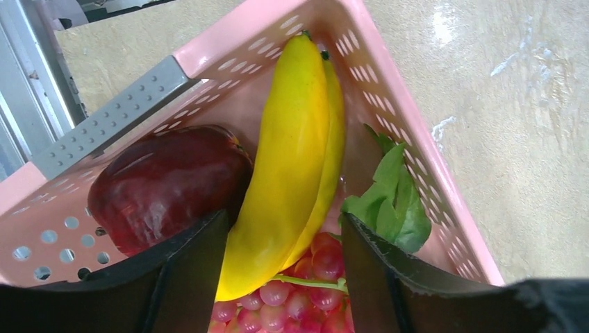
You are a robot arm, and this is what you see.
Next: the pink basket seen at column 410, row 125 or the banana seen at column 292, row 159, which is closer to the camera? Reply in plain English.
Between the pink basket seen at column 410, row 125 and the banana seen at column 292, row 159, the one more in the foreground is the pink basket.
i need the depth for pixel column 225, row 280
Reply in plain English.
The estimated depth of pixel column 225, row 280 from the camera is 15.9 centimeters.
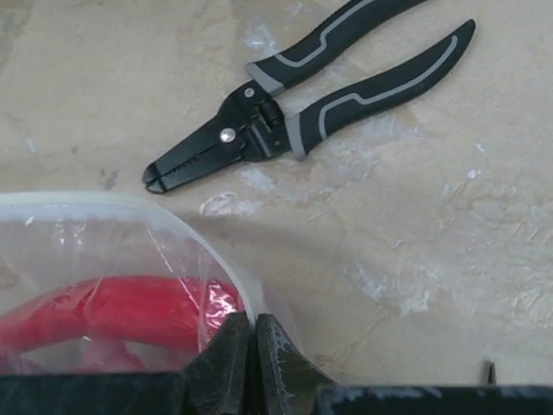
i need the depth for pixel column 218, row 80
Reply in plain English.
The estimated depth of pixel column 218, row 80 from the camera is 26.7 centimeters.
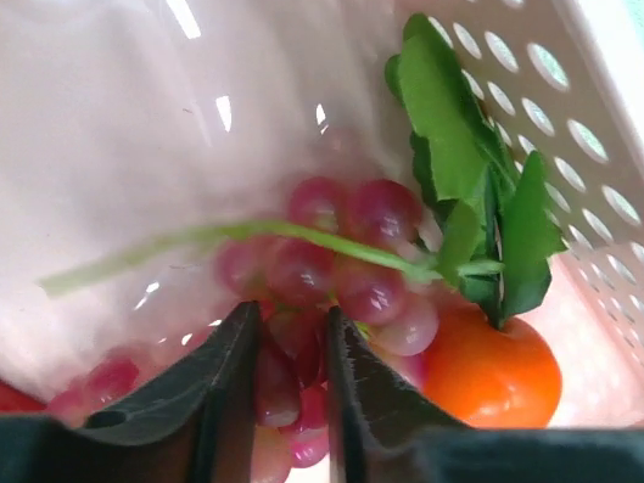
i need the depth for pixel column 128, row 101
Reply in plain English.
The estimated depth of pixel column 128, row 101 from the camera is 14.2 centimeters.
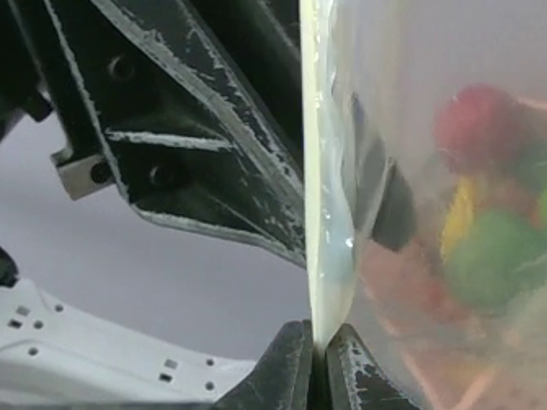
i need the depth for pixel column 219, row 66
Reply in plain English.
The estimated depth of pixel column 219, row 66 from the camera is 14.5 centimeters.
